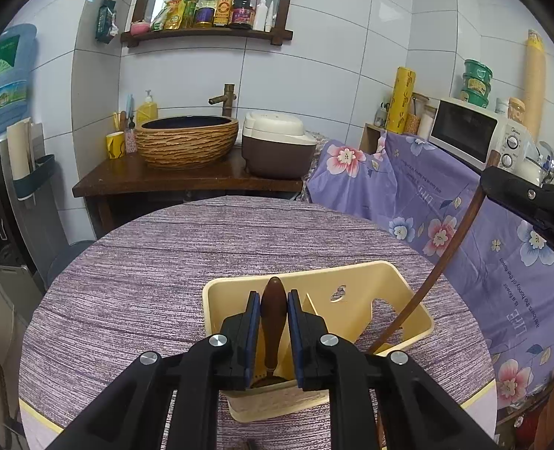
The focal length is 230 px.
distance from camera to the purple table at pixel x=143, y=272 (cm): 31.3
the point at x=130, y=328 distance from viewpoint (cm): 22.9
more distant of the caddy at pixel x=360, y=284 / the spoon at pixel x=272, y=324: caddy
